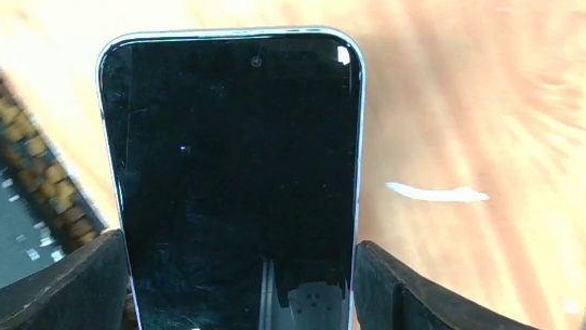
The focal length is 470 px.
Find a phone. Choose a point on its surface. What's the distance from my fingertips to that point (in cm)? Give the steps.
Where the fingertips would meet: pixel (240, 245), depth ≈ 14.9 cm
Phone: pixel (234, 104), depth ≈ 12.6 cm
Forward = object depth − fingertip depth = 12.6 − 14.9 = -2.3 cm
Right of the fingertips ≈ -0.1 cm
Down from the fingertips ≈ -4.1 cm
Distance = √(forward² + right² + down²) = √((-2.3)² + (-0.1)² + (-4.1)²) = 4.7 cm
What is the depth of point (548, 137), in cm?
15.6
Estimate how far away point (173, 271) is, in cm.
14.7
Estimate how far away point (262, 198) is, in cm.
13.7
